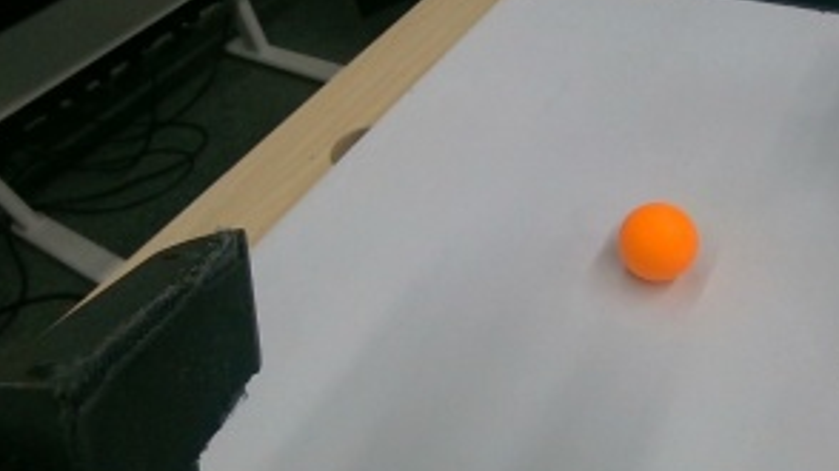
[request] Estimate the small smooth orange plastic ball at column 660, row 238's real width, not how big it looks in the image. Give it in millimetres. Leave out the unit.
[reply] 38
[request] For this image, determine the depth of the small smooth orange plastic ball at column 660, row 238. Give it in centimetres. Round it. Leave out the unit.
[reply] 30
